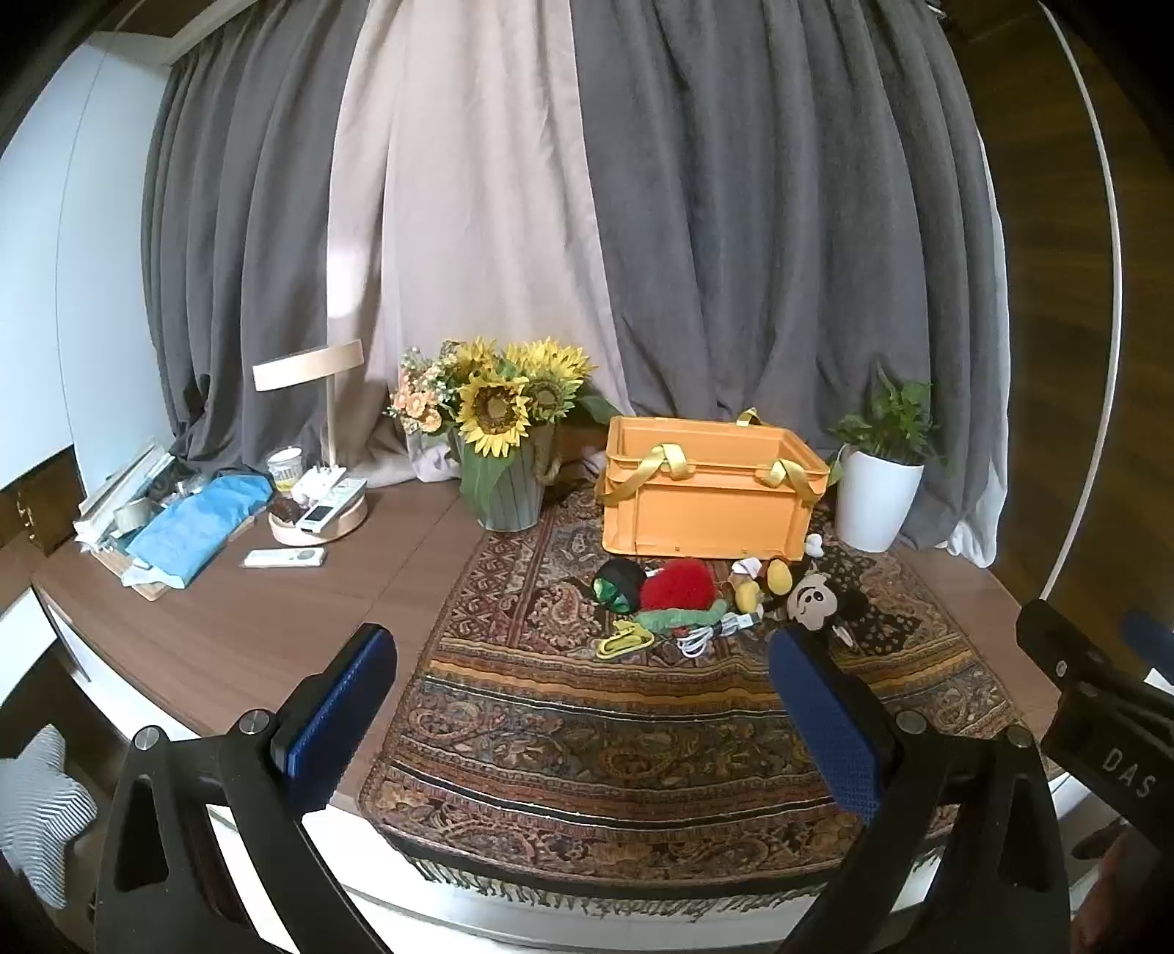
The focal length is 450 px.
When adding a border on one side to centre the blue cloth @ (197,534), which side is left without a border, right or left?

Right.

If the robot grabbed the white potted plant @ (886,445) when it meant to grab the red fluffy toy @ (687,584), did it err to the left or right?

Right.

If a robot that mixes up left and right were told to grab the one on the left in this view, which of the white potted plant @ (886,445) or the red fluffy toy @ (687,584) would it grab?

The white potted plant.

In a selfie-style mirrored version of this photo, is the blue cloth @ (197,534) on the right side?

Yes.

